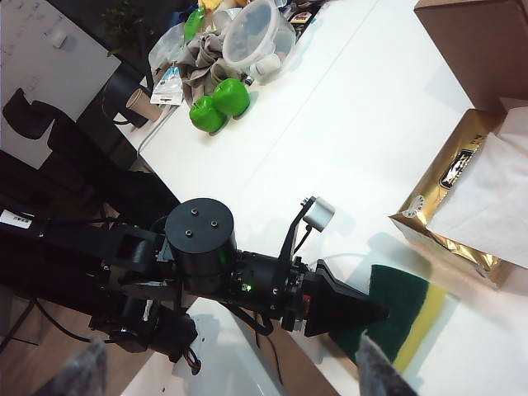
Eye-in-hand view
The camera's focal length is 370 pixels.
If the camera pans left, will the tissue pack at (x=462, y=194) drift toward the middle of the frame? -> No
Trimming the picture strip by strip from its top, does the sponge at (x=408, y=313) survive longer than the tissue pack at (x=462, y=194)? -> Yes
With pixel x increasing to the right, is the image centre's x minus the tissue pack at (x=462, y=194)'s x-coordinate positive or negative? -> Negative
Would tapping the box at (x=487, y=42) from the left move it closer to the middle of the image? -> No
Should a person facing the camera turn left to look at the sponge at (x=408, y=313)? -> Yes
